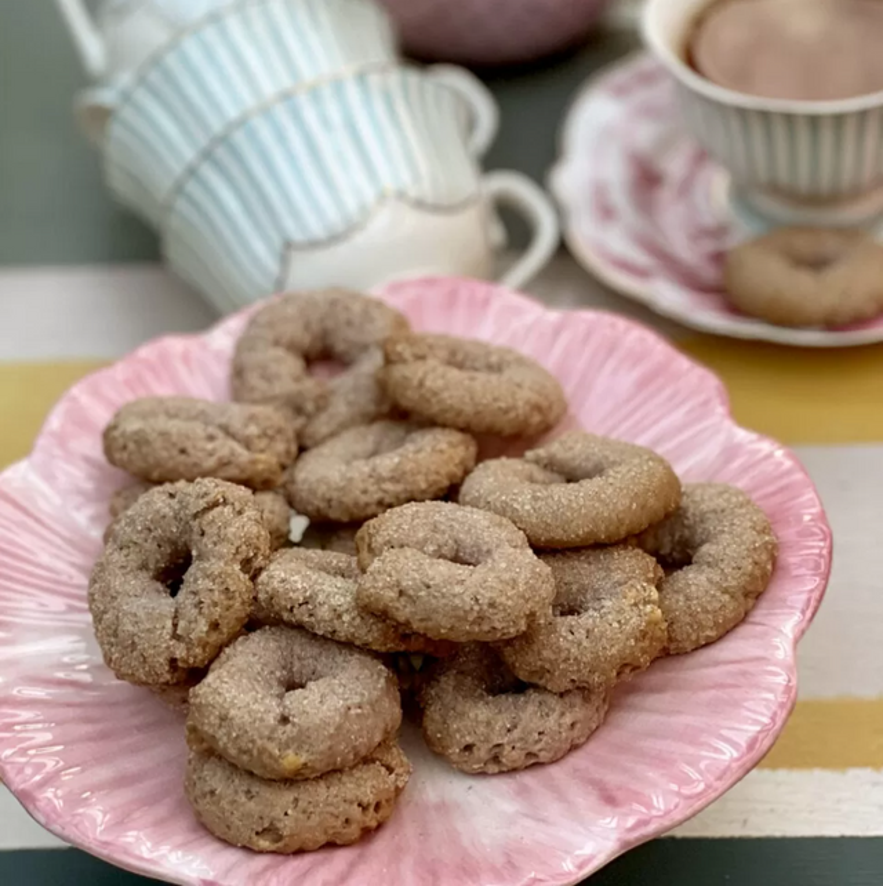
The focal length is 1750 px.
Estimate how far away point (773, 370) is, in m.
0.615
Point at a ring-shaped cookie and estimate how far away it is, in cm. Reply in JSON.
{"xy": [295, 802], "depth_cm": 44.5}
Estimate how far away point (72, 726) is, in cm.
47.9
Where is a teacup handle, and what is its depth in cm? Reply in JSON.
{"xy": [534, 217], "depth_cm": 65.7}
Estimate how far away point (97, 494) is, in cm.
54.1
